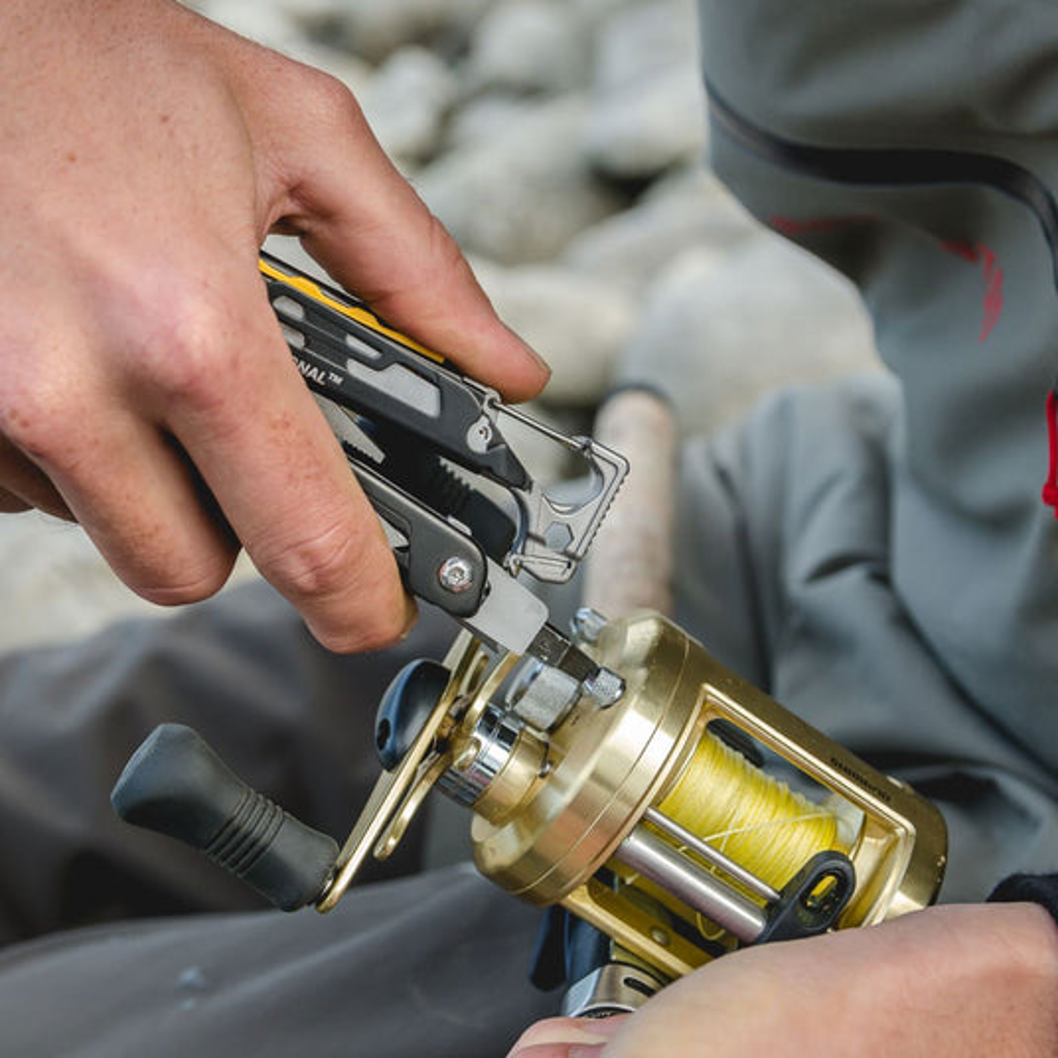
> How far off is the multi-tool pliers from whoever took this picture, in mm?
373 millimeters.
